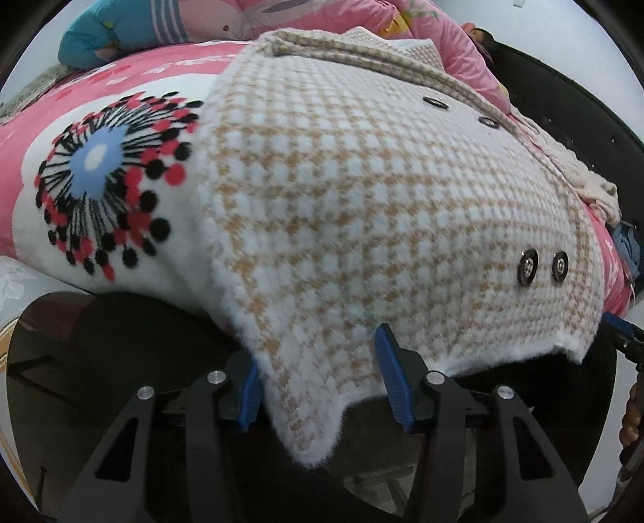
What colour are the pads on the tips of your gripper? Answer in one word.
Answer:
Blue
Do you think the point at (392, 255) or the point at (498, 142) is closer to the camera?
Answer:
The point at (392, 255) is in front.
distance from camera to the houndstooth coat near (362, 193)?
Answer:
Depth: 10.2 cm.
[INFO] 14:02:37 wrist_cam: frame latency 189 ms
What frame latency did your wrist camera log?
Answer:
The logged frame latency was 189 ms.
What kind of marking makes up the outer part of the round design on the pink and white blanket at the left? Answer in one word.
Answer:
Dots
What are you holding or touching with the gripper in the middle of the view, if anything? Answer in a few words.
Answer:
The checked garment's edge
